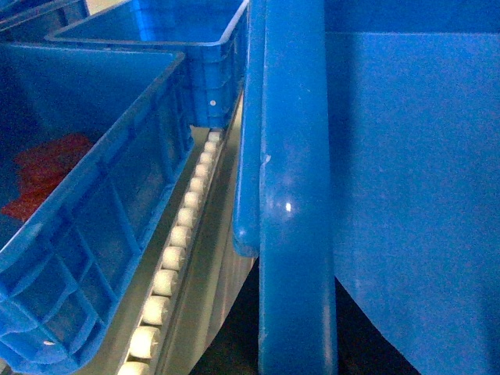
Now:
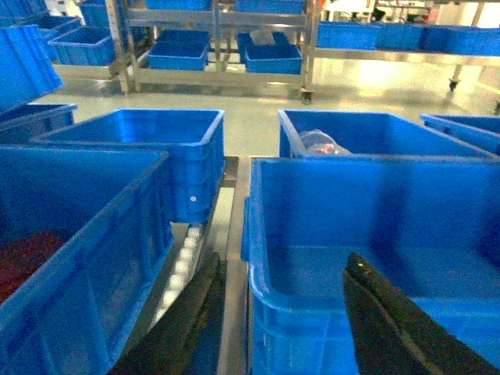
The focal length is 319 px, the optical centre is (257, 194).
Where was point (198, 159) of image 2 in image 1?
[216, 61]
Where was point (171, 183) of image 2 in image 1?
[190, 86]
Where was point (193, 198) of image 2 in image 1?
[212, 103]
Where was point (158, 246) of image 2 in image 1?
[178, 150]
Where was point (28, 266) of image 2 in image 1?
[64, 166]
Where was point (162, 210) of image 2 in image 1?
[181, 115]
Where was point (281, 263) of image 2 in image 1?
hidden
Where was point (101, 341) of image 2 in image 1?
[131, 233]
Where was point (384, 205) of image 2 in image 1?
hidden
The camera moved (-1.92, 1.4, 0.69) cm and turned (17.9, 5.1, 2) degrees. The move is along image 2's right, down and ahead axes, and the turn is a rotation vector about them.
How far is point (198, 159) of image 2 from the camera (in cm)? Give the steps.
Same point in image 1: (216, 61)
Lens distortion: small
With the camera's turn undone = (216, 61) rotated by (-17.9, -5.1, -2) degrees = (188, 168)
Parallax in x = 188 - 198 = -10 px
Pixels from centre = 188 - 257 = -69 px
Depth = (focal length × move right - pixels from centre × move ahead) / parallax = (319 × (-1.92) - (-69) × 0.69) / (-10) = (-612.48 - (-47.61)) / (-10) = -564.87 / (-10) = 56.5 cm
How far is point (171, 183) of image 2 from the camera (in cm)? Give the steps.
Same point in image 1: (190, 86)
Lens distortion: small
With the camera's turn undone = (190, 86) rotated by (-17.9, -5.1, -2) degrees = (162, 191)
Parallax in x = 162 - 171 = -9 px, too small to triangulate
Depth by eye ≈ 57.4 cm
